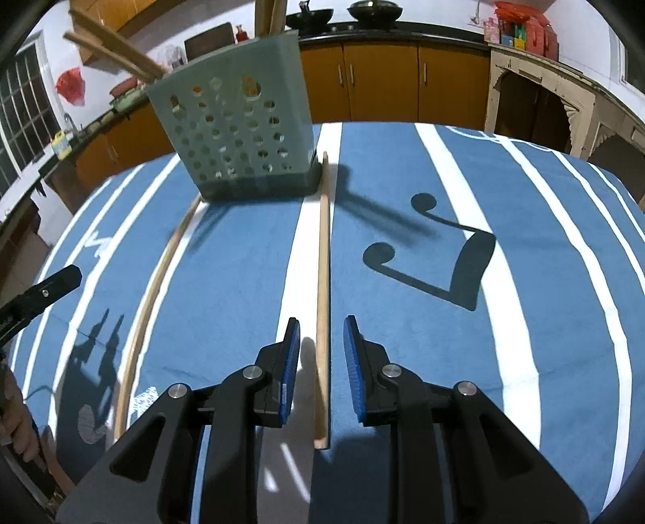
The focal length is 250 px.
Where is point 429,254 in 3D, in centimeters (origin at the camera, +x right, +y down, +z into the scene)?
(7.5, -0.5, 16.3)

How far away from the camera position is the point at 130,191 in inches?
12.69

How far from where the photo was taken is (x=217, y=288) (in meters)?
0.17

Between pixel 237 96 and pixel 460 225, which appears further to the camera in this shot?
pixel 460 225

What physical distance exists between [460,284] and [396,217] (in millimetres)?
74

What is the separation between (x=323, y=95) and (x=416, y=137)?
113.0cm

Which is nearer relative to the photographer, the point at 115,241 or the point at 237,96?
the point at 237,96

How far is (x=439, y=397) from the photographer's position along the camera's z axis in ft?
0.22

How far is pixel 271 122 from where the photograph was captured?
0.17 meters

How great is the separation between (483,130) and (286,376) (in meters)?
1.57

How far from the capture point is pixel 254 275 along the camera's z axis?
17.3 centimetres

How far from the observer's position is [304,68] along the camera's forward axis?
1.00 m

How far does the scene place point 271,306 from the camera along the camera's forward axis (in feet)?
0.51

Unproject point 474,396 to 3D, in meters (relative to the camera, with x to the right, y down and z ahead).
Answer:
(0.049, 0.043, 0.060)

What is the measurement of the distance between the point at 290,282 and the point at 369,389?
103 millimetres

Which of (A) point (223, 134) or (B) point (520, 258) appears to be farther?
(A) point (223, 134)

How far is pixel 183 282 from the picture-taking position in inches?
7.03

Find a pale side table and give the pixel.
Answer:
(583, 102)
